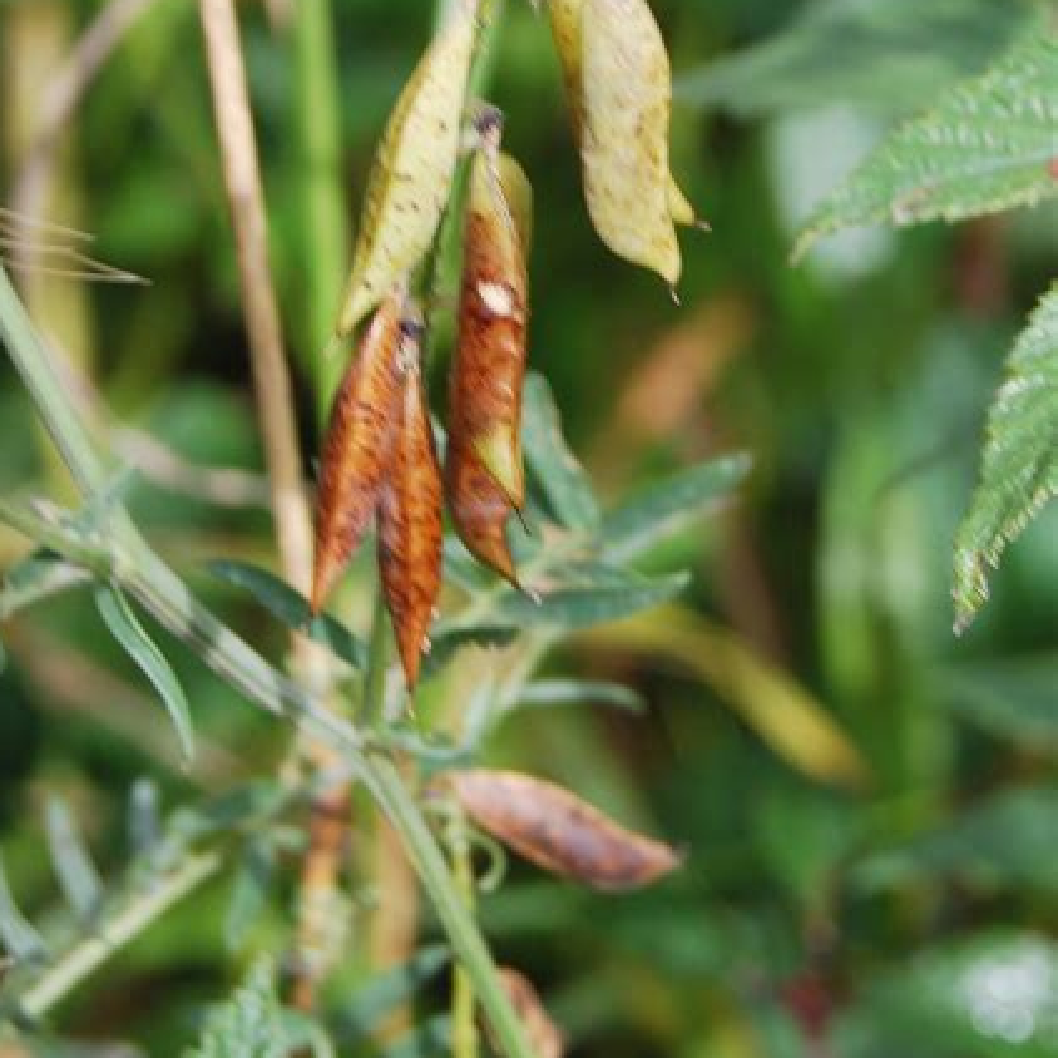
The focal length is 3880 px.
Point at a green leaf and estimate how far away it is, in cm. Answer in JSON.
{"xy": [856, 58], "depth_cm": 34.4}
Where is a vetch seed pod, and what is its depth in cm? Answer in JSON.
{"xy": [492, 354], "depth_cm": 22.8}
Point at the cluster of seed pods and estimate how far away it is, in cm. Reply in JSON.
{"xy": [492, 277], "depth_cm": 22.6}
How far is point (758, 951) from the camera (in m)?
0.36
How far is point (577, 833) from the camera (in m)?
0.27
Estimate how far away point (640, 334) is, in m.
0.46
